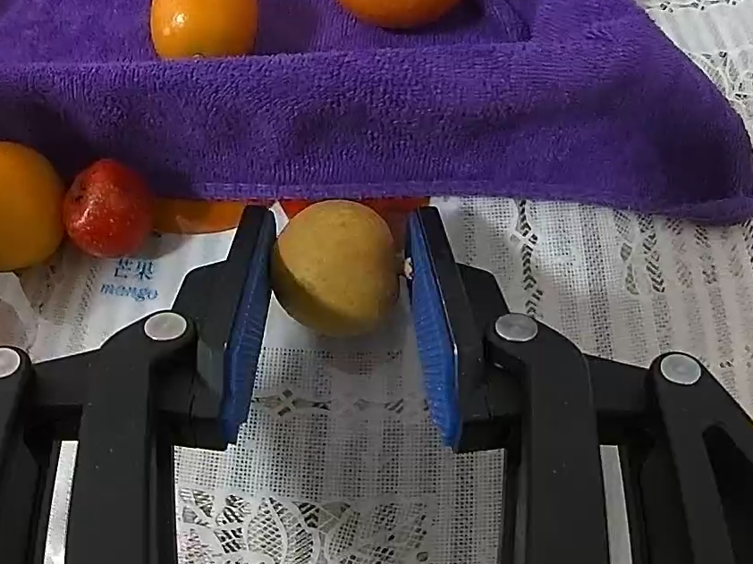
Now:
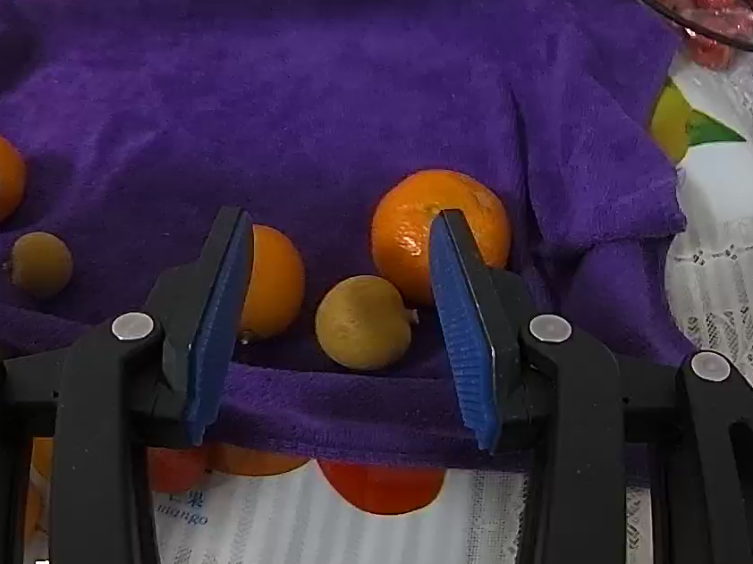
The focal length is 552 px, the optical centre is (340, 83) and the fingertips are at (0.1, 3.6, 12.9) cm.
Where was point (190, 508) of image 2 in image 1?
[138, 282]
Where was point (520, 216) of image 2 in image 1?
out of view
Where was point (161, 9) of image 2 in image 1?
out of view
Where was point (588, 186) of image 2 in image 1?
out of view
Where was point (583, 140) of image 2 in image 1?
out of view
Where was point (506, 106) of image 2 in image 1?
out of view
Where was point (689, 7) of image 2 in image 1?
out of view
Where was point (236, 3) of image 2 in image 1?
out of view
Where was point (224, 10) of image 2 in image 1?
out of view
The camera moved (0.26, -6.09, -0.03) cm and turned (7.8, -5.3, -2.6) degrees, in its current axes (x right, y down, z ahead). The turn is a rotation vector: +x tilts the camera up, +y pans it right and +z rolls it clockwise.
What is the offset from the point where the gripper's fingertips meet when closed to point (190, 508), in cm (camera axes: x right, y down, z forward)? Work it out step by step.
Match in image 1: (138, 282)
Lens distortion: too large to triangulate
Depth by eye ≈ 12.3 cm
Right of the camera ≈ -4.4 cm
Down from the camera ≈ 12.6 cm
Offset = (right, down, depth) - fingertips = (-4.4, 12.6, 12.3) - (0.1, 3.6, 12.9) = (-4.5, 9.0, -0.6) cm
Would closing now pinch that exact spot? no
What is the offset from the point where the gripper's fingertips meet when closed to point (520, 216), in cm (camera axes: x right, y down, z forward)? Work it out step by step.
Match in image 1: out of view, so can't triangulate
Depth by eye ≈ 17.3 cm
Right of the camera ≈ 6.0 cm
Down from the camera ≈ 4.4 cm
Offset = (right, down, depth) - fingertips = (6.0, 4.4, 17.3) - (0.1, 3.6, 12.9) = (5.9, 0.8, 4.4) cm
Would closing now pinch that exact spot? no
